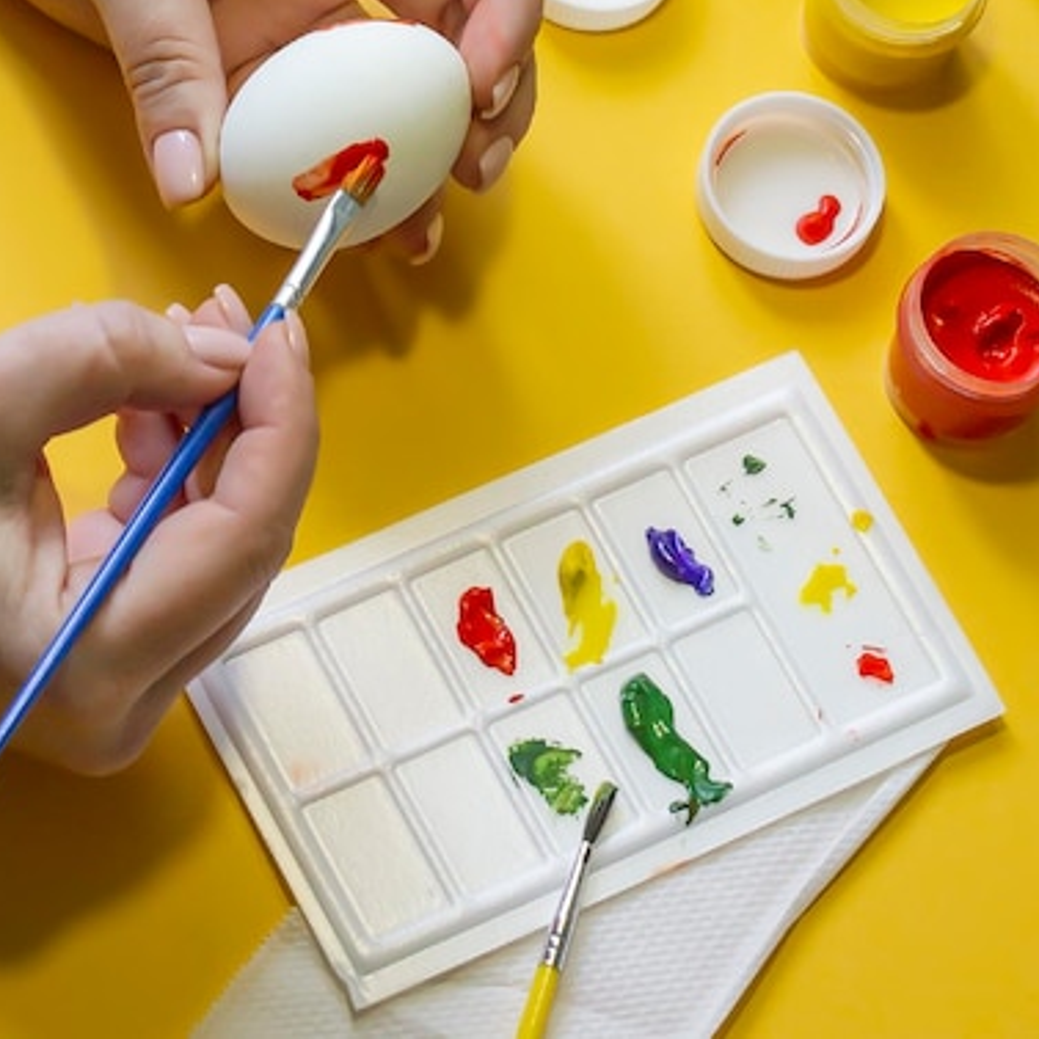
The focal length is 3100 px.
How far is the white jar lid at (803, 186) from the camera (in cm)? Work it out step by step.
Edge pixels: (792, 91), (792, 283)
Actual size ≈ 3.8 cm
Size in the image = 283 - 91 = 192 px
Distance = focal length × actual size / size in the image = 3100 × 3.8 / 192 = 61.4 cm
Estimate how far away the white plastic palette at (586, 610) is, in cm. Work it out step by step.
Edge pixels: (255, 824), (902, 528)
Actual size ≈ 13.4 cm
Size in the image = √((902 - 255)² + (824 - 528)²) = 711 px
Distance = focal length × actual size / size in the image = 3100 × 13.4 / 711 = 58.4 cm
